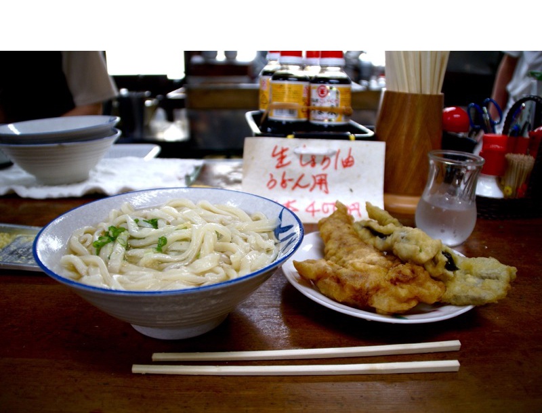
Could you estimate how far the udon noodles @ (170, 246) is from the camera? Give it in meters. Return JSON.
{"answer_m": 0.381}
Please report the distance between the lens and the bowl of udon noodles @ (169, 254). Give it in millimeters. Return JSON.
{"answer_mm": 374}
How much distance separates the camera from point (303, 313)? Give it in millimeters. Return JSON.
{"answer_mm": 390}
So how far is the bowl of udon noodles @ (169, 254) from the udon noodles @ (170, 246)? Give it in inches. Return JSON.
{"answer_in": 0.4}
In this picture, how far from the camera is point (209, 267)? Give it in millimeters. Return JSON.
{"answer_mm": 356}
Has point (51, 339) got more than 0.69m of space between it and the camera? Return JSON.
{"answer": false}
